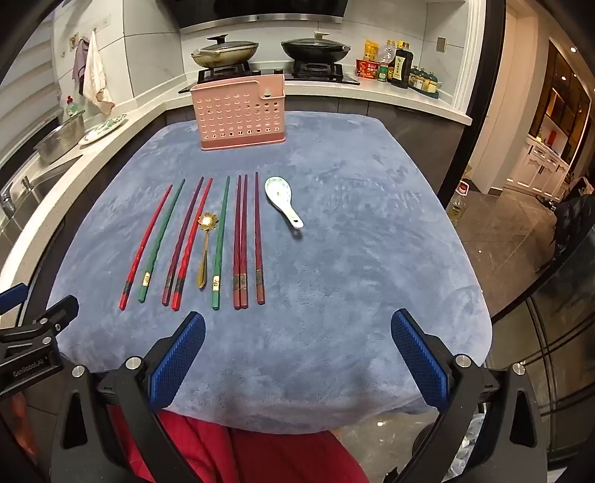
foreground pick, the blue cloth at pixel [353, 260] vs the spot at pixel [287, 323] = spot at pixel [287, 323]
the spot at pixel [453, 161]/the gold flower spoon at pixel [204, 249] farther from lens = spot at pixel [453, 161]
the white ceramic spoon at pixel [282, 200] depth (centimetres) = 32.3
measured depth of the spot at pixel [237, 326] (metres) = 0.219
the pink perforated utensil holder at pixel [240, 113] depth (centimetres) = 38.5
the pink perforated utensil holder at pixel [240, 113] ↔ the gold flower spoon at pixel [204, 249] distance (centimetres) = 28.9
